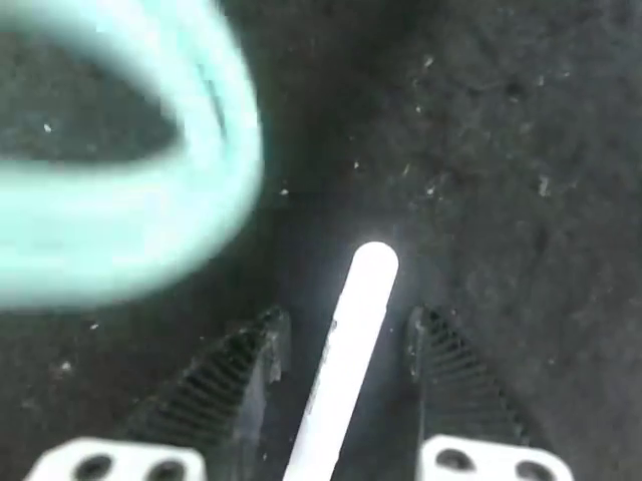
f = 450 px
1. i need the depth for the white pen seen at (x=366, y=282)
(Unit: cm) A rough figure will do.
13
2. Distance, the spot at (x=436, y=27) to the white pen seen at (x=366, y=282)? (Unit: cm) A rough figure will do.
7
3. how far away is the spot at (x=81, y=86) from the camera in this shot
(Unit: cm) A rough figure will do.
11
